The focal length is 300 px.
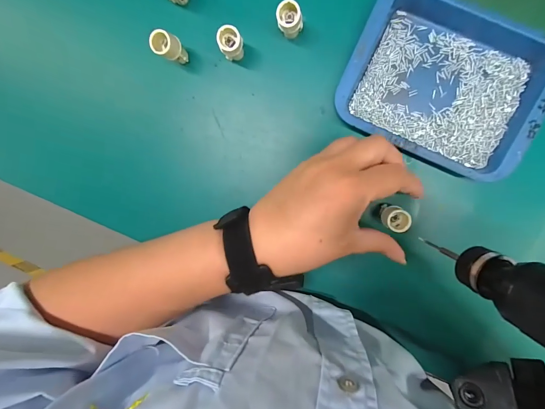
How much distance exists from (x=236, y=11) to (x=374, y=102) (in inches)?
6.02

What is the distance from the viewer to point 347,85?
0.824ft

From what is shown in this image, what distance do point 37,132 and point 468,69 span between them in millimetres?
1446

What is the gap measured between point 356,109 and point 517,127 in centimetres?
12.9

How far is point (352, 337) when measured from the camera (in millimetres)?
233

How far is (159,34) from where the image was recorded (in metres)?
0.25

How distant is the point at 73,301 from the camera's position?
0.22m

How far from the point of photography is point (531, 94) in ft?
0.80

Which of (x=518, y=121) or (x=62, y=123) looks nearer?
(x=518, y=121)

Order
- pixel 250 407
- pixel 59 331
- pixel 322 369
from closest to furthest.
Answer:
pixel 250 407 → pixel 322 369 → pixel 59 331

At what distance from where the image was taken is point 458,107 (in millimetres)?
258

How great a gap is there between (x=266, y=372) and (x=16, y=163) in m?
1.40

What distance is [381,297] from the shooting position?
30.6 cm

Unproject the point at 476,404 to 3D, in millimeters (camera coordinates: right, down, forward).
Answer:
(104, 102, 152)

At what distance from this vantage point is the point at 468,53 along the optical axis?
0.25m

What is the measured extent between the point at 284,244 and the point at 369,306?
0.496 ft

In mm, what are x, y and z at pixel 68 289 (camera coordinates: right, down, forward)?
(-156, 65, 227)

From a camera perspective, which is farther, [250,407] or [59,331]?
[59,331]

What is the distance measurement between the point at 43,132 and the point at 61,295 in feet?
4.25

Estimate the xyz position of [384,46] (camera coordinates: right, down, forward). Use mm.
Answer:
(98, -138, 261)

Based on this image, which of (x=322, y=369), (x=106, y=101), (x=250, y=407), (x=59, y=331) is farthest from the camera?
(x=106, y=101)

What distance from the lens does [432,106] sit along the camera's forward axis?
0.861ft

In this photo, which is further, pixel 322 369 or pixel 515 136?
pixel 515 136
